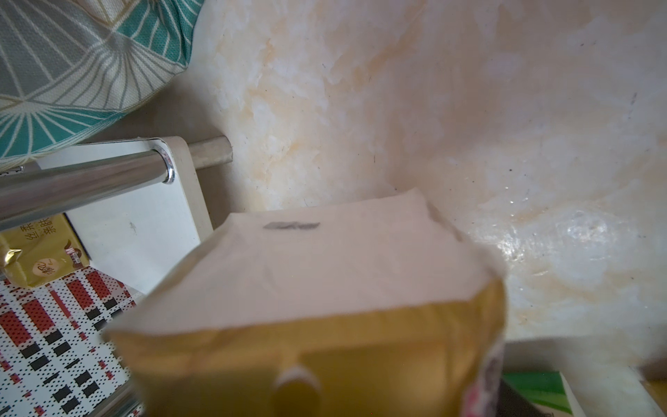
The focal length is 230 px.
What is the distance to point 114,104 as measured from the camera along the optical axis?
211 millimetres

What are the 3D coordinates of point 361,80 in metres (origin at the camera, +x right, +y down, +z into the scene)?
(0.018, -0.083, 0.168)

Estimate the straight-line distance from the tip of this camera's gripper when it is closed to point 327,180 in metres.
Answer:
0.134

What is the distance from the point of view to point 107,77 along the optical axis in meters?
0.186

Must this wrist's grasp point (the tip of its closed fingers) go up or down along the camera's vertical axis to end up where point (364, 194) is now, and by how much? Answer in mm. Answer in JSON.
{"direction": "up", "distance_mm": 59}

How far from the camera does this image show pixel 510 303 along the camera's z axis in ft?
0.562

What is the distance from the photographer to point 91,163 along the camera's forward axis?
0.165 m

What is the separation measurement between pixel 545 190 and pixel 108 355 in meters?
0.899

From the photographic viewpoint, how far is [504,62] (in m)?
0.130

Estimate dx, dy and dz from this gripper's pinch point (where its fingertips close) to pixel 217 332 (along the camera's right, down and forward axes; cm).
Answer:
(-5.8, 0.7, 1.8)

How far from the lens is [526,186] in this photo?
14.4 centimetres

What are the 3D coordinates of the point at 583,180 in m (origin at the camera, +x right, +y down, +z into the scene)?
(0.139, -0.013, 0.131)

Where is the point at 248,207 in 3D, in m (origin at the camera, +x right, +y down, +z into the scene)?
(-0.102, 0.003, 0.271)

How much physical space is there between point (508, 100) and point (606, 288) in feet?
0.403

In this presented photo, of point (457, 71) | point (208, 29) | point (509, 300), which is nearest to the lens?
point (457, 71)

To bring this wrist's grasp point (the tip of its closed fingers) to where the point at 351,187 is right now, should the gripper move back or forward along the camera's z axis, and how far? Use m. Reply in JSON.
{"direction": "forward", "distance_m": 0.104}

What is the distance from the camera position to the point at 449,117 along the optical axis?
150 millimetres

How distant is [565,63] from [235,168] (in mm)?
270

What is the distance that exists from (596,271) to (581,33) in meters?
0.125

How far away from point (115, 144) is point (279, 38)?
0.188 m

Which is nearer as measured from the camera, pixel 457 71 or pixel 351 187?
pixel 457 71

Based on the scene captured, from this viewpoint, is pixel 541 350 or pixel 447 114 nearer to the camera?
pixel 447 114

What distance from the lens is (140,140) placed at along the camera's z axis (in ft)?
0.673

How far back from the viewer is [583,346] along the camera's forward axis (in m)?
0.159

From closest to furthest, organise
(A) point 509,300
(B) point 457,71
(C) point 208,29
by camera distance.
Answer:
(B) point 457,71 → (A) point 509,300 → (C) point 208,29

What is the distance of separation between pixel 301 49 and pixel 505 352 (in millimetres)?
274

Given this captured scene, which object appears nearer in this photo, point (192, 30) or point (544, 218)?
point (544, 218)
